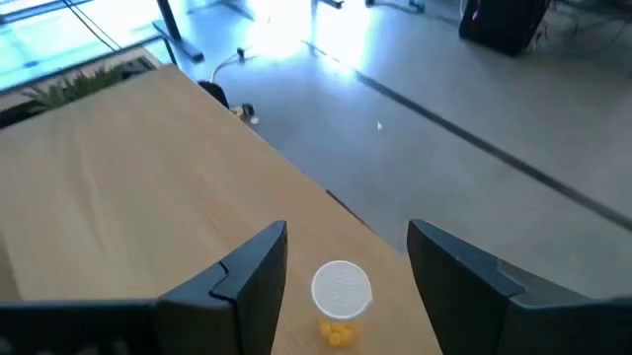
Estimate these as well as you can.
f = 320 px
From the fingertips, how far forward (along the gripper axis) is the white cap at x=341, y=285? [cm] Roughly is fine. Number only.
2
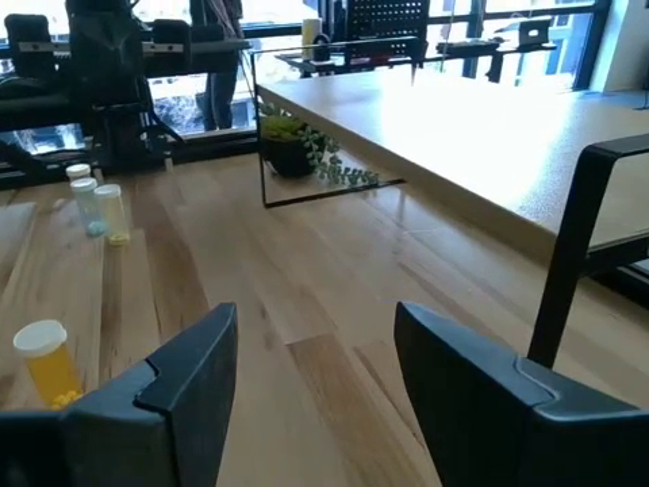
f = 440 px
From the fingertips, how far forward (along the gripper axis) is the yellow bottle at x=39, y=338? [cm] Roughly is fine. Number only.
12
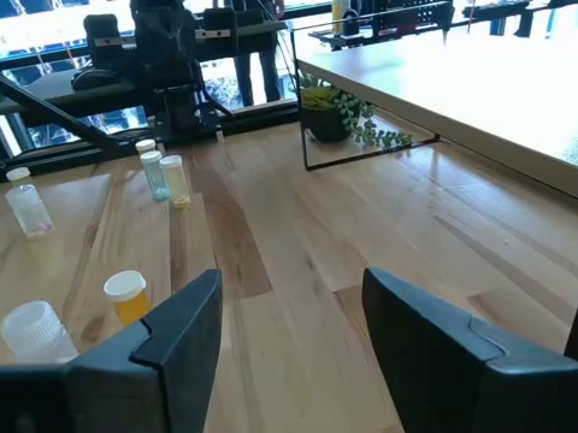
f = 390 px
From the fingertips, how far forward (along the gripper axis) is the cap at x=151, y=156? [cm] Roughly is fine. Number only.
39
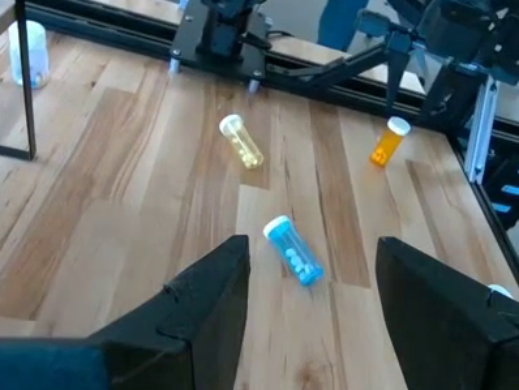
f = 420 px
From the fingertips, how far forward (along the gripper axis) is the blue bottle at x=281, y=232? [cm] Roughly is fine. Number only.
25
